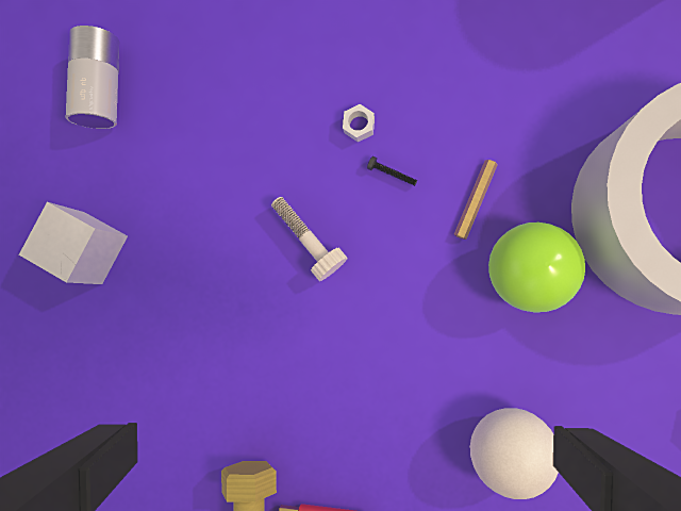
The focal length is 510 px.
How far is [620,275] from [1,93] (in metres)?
0.36

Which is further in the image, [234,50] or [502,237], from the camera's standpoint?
[234,50]

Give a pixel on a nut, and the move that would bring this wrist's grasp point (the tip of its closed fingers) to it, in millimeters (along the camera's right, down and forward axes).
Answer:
(356,113), offset (8, -122, 156)

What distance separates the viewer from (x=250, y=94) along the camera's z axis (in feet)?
0.96

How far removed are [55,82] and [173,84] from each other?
0.248ft

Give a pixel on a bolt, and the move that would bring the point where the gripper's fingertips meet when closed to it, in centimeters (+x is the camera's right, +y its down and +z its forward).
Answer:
(310,242), offset (-1.7, -5.2, 14.5)

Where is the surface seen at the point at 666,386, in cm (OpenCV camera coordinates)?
(16.0, 6.5, 25.2)

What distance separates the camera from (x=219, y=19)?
0.984 feet

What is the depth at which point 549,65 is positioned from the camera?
0.27 metres

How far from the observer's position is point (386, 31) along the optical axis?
0.29 meters

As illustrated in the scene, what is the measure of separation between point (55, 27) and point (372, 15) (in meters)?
0.19

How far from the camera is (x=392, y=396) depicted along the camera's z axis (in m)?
0.27

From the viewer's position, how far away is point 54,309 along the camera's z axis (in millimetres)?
297

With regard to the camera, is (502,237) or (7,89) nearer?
(502,237)

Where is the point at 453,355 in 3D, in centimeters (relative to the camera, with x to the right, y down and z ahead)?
(5.9, 5.2, 26.6)

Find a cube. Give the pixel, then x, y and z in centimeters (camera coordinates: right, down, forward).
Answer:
(72, 245), at (-13.9, -0.5, 26.5)

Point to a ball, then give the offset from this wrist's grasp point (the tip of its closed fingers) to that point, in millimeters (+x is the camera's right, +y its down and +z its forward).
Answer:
(536, 267), offset (85, -40, 101)

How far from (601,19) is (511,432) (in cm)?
21.8

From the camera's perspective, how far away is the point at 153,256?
0.958 ft

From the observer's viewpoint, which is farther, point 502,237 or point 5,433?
point 5,433

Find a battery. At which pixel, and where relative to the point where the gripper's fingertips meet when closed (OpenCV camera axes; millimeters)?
(93, 78), offset (-137, -142, 158)

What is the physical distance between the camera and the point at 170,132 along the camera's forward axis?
11.71 inches
